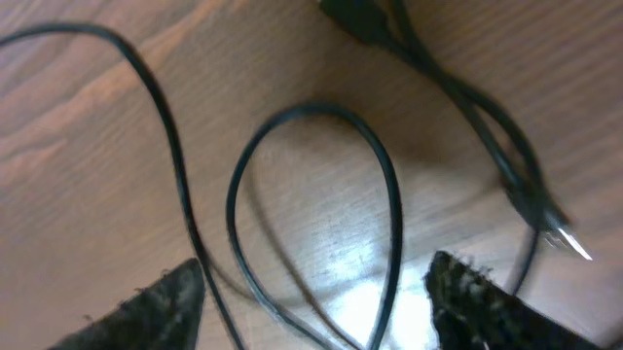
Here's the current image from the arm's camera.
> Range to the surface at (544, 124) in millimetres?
about 126 millimeters
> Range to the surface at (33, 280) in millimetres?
about 232 millimeters
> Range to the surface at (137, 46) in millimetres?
about 175 millimeters
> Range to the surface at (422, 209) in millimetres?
about 144 millimeters
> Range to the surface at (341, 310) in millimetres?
about 164 millimeters
